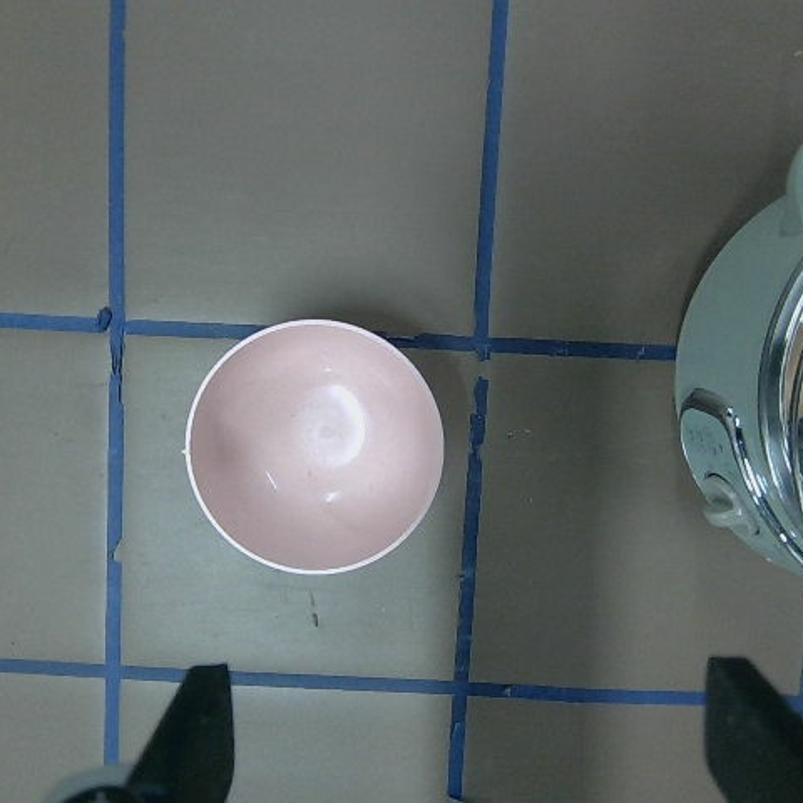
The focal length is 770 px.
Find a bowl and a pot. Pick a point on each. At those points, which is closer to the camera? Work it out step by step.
Bowl: at (315, 427), depth: about 50.8 cm
Pot: at (783, 285), depth: about 38.0 cm
Depths: 38.0 < 50.8
Closer to the camera: pot
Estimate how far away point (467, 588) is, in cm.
52.6
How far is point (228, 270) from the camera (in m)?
0.503
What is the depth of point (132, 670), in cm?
53.2
